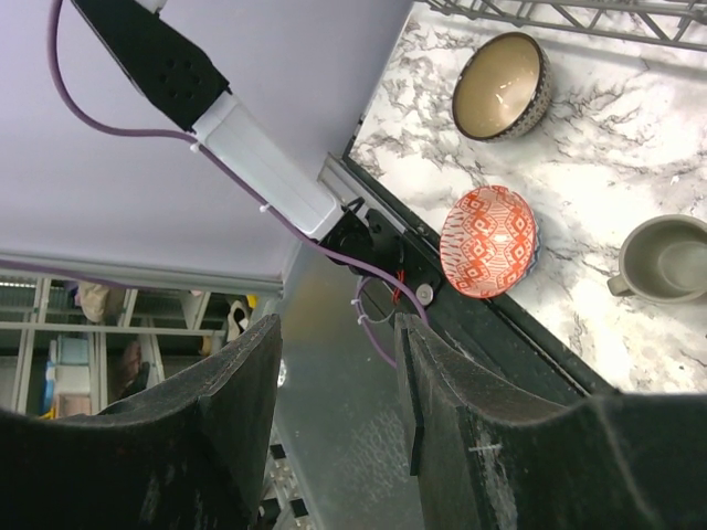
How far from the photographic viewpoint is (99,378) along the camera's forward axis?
2.27 metres

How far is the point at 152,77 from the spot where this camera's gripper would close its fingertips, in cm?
31.8

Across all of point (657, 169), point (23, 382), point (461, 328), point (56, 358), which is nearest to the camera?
point (657, 169)

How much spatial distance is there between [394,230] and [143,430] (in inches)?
23.38

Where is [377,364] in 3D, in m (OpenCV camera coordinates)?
(0.030, 0.144, 0.645)

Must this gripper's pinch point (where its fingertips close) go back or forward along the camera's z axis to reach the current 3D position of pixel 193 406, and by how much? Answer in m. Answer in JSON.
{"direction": "back", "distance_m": 0.076}

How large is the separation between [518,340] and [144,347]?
8.783 ft

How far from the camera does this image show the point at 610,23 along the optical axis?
1.379 ft

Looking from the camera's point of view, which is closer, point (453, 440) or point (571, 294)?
point (453, 440)

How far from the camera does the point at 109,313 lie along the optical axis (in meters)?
2.36

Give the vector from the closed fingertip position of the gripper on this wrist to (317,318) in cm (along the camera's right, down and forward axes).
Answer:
(-6.6, 7.3, 64.4)

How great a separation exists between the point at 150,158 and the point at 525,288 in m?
0.58

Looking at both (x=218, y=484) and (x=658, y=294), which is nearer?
(x=218, y=484)

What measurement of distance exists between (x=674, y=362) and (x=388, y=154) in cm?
47.0

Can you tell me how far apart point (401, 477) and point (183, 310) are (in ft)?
8.19

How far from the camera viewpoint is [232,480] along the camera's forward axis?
0.301ft

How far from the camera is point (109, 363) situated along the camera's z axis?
8.879ft

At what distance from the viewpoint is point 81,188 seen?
0.66 meters

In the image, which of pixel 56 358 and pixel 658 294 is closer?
pixel 658 294

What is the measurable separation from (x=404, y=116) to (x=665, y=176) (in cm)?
38.0

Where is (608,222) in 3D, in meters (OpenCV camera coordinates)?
(0.236, -0.043, 0.403)

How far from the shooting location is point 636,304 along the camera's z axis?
1.233 feet

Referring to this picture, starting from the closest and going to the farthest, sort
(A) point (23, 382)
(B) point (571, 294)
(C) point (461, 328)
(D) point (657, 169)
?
1. (D) point (657, 169)
2. (B) point (571, 294)
3. (C) point (461, 328)
4. (A) point (23, 382)

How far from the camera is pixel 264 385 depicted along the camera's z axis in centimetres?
12.2

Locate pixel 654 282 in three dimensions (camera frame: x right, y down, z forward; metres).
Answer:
(0.242, 0.011, 0.348)

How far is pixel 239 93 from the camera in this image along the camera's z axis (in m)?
0.68

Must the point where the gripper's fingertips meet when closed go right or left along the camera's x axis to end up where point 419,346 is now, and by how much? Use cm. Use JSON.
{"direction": "right", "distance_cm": 2.2}
